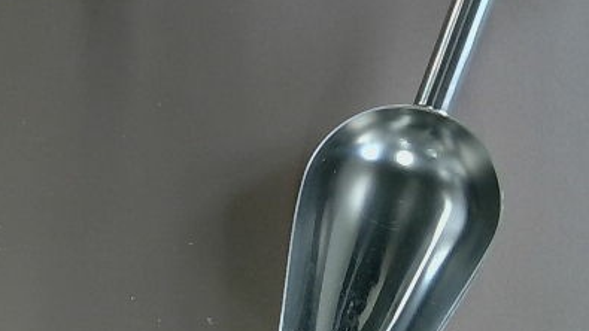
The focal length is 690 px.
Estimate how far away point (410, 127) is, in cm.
32.8
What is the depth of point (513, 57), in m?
0.369
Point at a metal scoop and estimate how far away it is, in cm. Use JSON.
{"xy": [392, 243], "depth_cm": 34.6}
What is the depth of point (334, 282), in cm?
35.1
